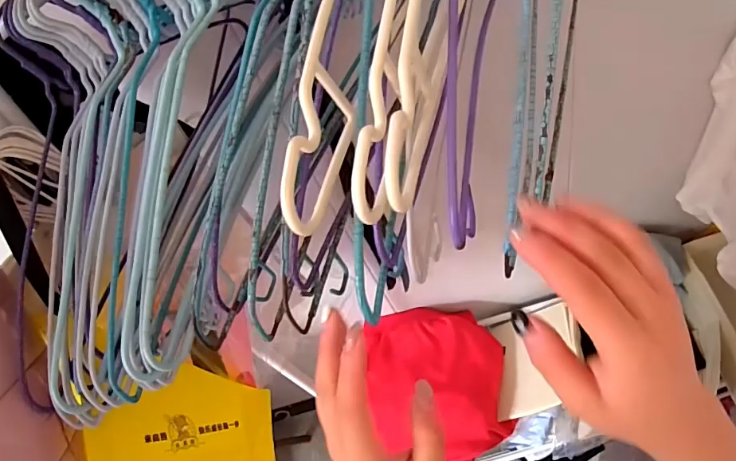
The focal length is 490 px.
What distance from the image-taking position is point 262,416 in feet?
1.562

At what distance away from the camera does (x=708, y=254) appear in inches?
36.87

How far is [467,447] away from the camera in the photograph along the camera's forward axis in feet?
2.916

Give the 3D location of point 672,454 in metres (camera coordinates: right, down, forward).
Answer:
(0.159, 0.116, 0.202)

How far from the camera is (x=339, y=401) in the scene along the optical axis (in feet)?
0.778

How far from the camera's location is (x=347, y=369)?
0.767 feet

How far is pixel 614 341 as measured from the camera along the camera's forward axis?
0.176m

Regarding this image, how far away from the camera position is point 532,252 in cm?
19.1

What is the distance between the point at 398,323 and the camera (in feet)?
3.420

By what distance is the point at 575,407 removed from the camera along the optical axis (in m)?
0.194
